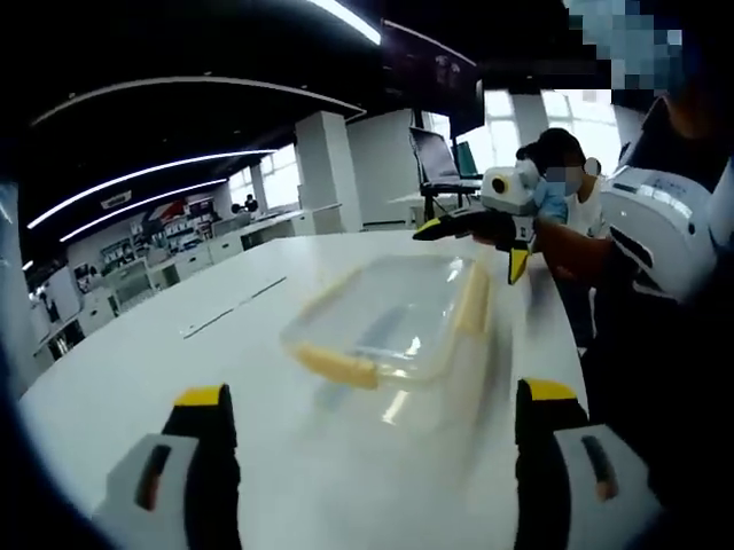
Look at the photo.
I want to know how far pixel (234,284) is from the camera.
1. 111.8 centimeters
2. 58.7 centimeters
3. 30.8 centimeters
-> 2
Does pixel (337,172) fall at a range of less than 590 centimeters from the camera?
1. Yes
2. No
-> 1
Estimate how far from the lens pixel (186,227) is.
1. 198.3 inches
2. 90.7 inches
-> 1
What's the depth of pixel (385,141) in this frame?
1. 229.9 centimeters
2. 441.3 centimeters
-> 2
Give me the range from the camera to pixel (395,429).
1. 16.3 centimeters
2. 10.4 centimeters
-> 1
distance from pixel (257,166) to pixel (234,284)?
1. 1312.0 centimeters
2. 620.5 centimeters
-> 2
